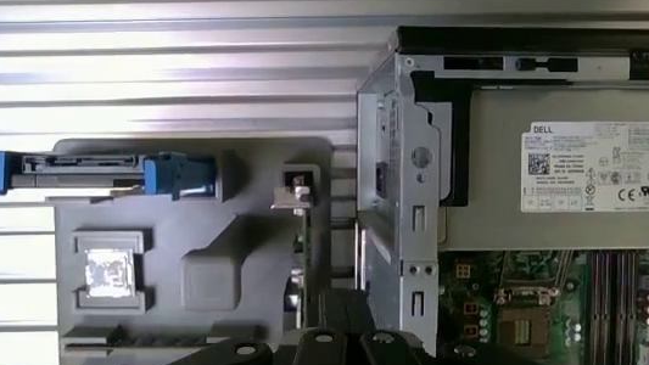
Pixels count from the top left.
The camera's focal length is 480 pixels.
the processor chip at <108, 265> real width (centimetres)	4
